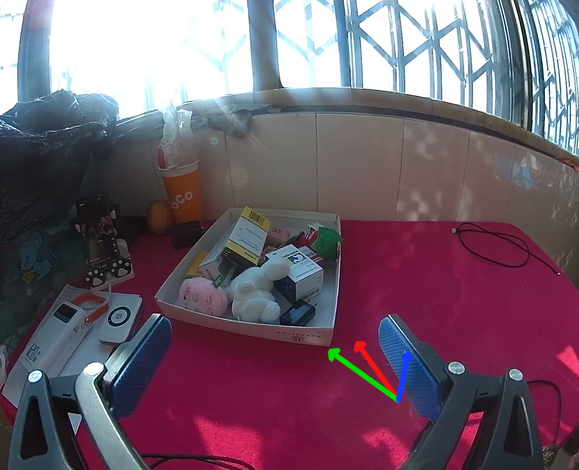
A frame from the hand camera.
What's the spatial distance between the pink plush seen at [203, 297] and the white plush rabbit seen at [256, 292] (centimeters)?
Roughly 7.0 cm.
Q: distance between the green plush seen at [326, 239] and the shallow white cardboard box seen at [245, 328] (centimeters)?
They're about 18.8 cm apart.
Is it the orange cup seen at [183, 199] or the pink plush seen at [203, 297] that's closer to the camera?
The pink plush is nearer.
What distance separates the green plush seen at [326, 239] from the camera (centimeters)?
About 39.6 cm.
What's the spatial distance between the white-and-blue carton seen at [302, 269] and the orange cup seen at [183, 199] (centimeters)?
About 30.1 cm.
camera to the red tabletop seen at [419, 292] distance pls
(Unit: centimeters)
That's 36.7 cm.
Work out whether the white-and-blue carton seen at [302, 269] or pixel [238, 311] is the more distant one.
The white-and-blue carton seen at [302, 269].
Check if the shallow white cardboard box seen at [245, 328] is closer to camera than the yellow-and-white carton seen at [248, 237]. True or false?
true
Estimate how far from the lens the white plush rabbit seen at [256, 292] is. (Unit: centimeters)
The depth is 30.8 cm.
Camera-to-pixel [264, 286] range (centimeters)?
The depth is 33.1 cm.
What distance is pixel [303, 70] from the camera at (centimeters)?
It's roughly 57.3 cm from the lens.
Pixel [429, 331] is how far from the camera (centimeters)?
Pixel [429, 331] sits about 29.5 cm away.
